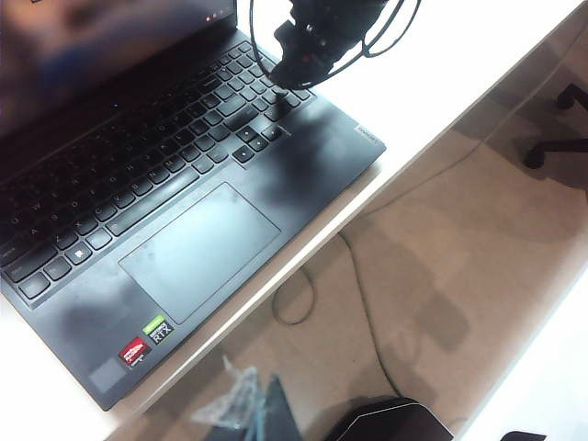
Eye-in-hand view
The touchpad lies at roughly 36.6 cm from the camera.
From one end to the other, the touchpad is roughly 11.8 cm.
The width of the touchpad is 7.3 cm.
